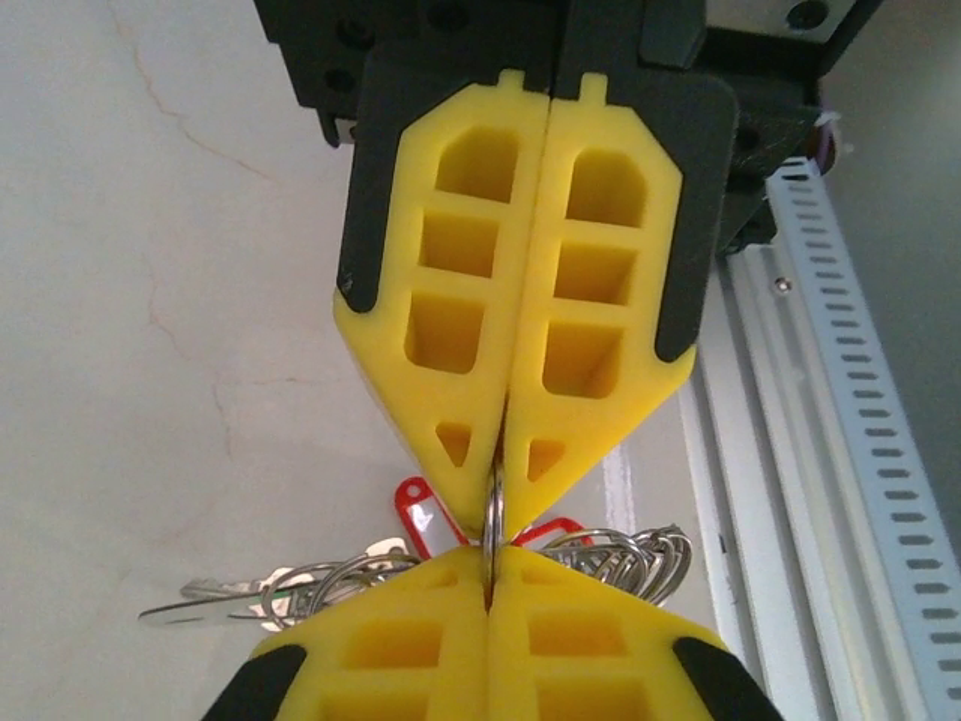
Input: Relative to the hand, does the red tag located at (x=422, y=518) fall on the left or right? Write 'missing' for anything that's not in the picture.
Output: left
